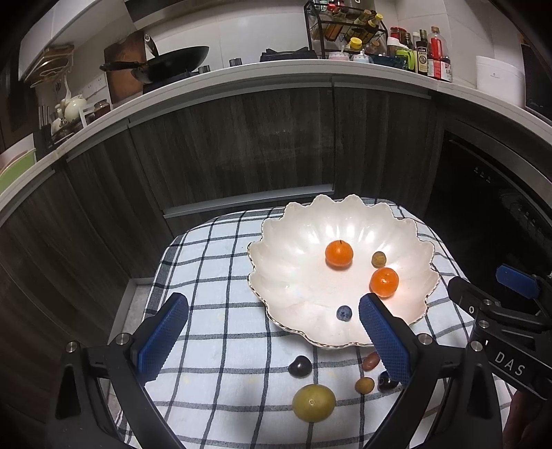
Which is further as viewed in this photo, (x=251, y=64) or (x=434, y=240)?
(x=251, y=64)

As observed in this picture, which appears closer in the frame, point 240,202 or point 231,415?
point 231,415

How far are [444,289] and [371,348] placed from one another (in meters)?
0.170

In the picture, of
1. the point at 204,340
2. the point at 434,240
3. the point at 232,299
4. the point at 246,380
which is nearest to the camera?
the point at 246,380

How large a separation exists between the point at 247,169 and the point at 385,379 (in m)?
0.596

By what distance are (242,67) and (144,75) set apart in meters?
0.459

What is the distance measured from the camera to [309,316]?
0.917ft

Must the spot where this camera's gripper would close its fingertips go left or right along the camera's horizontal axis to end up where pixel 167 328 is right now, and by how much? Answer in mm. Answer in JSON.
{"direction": "left", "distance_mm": 47}

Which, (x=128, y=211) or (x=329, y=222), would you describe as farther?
(x=128, y=211)

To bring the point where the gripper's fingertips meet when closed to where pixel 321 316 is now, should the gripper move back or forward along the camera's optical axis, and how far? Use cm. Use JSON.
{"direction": "forward", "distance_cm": 14.9}

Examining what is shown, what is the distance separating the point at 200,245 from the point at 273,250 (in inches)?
6.71

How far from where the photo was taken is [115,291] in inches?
30.04

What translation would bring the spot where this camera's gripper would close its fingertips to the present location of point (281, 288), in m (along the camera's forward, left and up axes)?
(0.185, -0.011, -0.047)

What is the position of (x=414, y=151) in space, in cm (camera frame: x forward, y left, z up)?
(57.0, -48.1, 28.7)

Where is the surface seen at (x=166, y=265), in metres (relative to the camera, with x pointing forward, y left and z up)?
(0.385, 0.216, -0.062)

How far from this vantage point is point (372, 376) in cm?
20.4

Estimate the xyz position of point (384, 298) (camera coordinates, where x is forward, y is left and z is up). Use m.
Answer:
(0.280, -0.167, -0.096)

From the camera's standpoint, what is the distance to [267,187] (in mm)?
649

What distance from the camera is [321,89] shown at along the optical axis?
456 millimetres

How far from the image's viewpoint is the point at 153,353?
0.065 m

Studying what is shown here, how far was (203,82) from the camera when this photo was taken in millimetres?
403

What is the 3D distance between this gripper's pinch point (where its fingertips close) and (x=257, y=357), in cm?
17.6

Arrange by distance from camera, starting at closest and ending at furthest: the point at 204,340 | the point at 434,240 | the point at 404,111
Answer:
the point at 204,340, the point at 434,240, the point at 404,111

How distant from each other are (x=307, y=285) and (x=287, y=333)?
8.6 cm

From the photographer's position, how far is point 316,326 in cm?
26.4

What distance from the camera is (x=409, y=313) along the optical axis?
0.220 meters

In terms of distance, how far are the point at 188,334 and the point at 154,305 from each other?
3.64 inches
